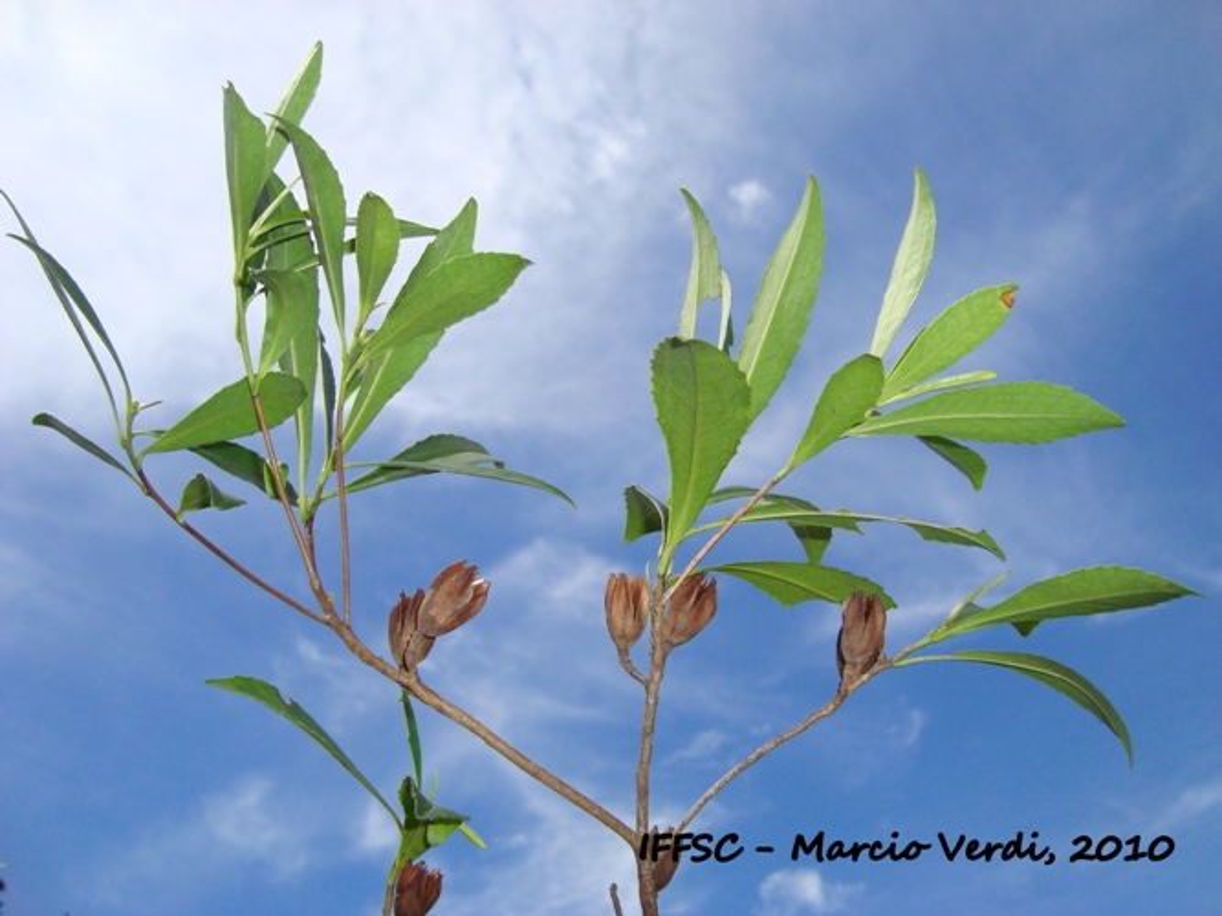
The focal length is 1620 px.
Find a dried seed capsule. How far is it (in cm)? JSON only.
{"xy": [860, 636], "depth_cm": 30.8}
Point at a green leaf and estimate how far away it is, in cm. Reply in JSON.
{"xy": [852, 519], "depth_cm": 33.2}
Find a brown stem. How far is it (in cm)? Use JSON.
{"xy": [480, 731], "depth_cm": 29.6}
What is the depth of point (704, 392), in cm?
28.7
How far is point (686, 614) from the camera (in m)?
0.311
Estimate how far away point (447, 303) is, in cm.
30.2
